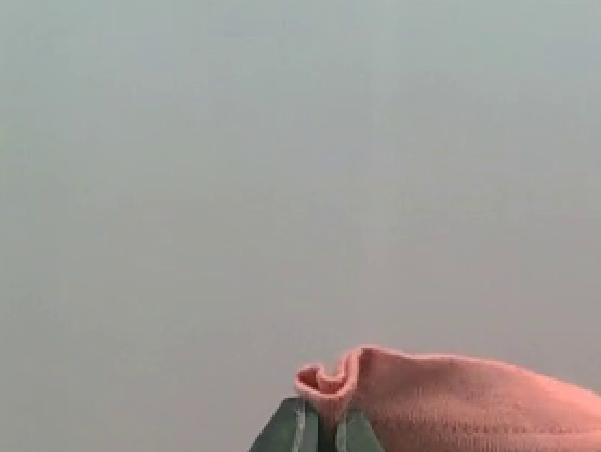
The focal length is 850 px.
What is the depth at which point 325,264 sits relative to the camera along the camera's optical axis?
430mm

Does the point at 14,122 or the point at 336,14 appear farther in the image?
the point at 336,14

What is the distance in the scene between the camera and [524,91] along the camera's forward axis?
17.82 inches

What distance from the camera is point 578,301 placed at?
0.449m

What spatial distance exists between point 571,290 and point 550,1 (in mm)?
153

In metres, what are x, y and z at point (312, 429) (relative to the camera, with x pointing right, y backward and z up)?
(0.002, -0.131, -0.032)

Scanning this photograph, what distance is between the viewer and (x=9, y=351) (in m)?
0.401

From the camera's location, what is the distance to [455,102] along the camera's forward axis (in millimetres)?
447

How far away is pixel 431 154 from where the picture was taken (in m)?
0.443

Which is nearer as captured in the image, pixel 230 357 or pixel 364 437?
pixel 364 437

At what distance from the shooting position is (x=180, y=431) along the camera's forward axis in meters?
0.411

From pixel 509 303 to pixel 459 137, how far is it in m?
0.091

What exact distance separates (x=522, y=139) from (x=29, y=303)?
10.35 inches

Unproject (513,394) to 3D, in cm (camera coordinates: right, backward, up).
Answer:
(3.8, -14.6, -3.0)

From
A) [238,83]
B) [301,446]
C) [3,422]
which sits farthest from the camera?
[238,83]

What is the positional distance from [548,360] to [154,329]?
20.6cm

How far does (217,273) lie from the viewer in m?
0.421

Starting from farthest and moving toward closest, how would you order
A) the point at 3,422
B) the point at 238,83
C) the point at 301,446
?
the point at 238,83, the point at 3,422, the point at 301,446

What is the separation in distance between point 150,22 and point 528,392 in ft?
1.073

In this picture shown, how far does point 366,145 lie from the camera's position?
17.24 inches

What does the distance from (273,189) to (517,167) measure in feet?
0.426

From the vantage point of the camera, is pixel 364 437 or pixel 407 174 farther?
pixel 407 174

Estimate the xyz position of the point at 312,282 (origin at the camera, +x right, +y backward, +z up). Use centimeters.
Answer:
(0.6, -42.8, -2.9)
